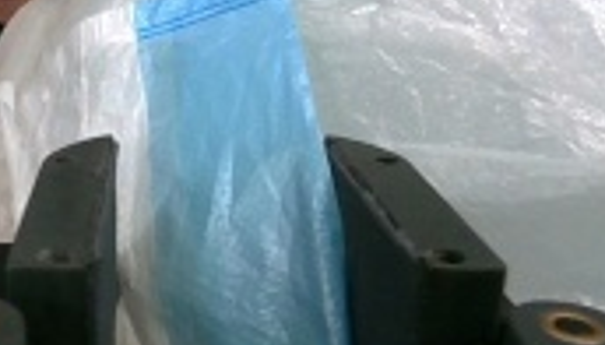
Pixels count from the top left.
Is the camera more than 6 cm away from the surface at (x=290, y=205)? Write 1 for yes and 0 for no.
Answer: 1
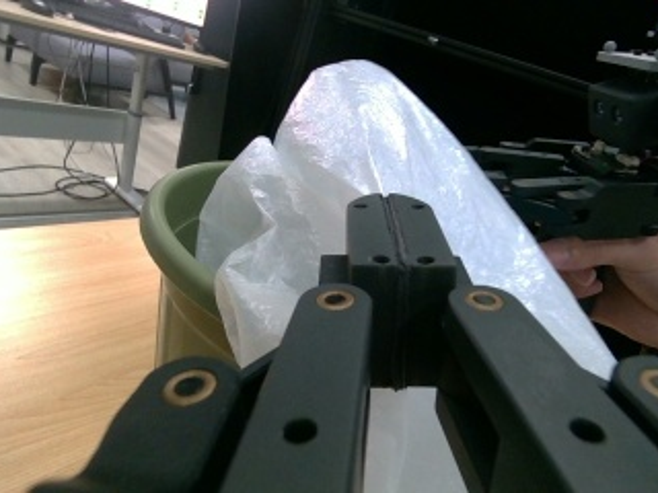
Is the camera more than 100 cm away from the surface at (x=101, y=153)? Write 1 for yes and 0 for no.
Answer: 1
